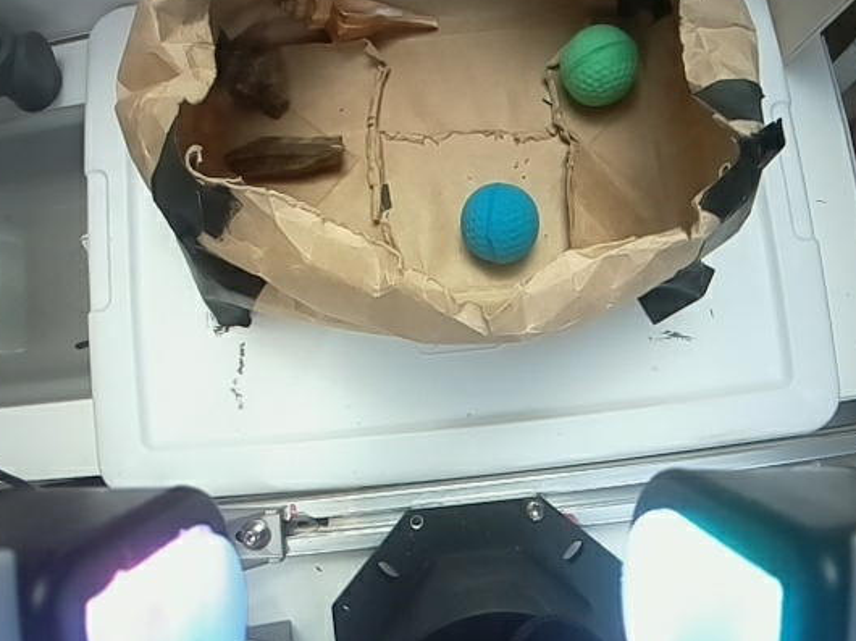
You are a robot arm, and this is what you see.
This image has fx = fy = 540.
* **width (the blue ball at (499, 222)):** 4 cm
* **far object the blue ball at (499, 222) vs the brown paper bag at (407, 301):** the blue ball
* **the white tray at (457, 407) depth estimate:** 28 cm
